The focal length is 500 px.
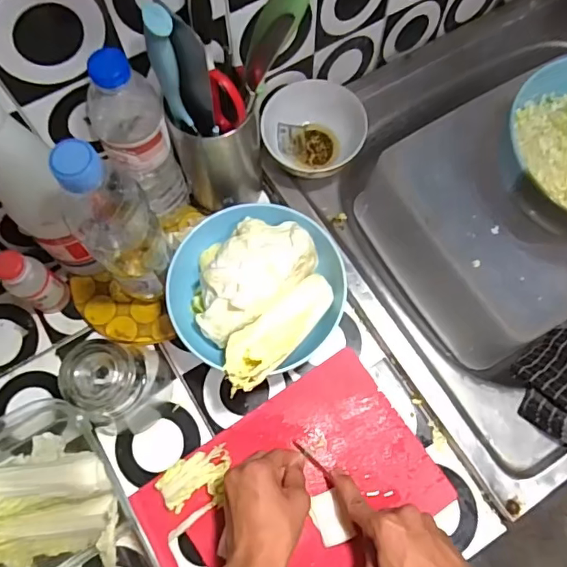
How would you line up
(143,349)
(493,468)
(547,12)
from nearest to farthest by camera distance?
1. (493,468)
2. (143,349)
3. (547,12)

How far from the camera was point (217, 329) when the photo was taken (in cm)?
48.5

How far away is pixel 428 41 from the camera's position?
2.131 feet

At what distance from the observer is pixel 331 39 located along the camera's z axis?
0.555m

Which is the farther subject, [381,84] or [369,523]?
[381,84]

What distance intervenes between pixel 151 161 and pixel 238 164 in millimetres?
92

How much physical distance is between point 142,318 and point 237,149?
0.681 feet

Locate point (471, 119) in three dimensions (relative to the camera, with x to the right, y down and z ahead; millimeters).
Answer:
(223, -194, 596)

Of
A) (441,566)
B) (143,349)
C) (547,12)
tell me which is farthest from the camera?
(547,12)

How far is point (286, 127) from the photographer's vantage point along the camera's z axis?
0.594 meters

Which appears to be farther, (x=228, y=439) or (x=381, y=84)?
(x=381, y=84)

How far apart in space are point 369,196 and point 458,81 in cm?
20.0

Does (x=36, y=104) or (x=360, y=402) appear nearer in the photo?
(x=36, y=104)

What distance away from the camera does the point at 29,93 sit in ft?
1.358

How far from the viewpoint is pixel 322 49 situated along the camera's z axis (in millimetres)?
569

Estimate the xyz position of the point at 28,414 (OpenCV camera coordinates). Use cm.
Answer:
(-25.7, 13.2, 50.6)

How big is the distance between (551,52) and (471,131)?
166mm

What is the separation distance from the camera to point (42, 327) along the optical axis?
1.793ft

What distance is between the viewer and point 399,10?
1.877ft

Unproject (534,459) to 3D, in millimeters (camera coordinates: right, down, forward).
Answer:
(249, 174, 497)

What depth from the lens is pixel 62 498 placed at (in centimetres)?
46.6

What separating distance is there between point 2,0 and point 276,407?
41.5 centimetres

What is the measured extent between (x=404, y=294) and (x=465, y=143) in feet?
0.655
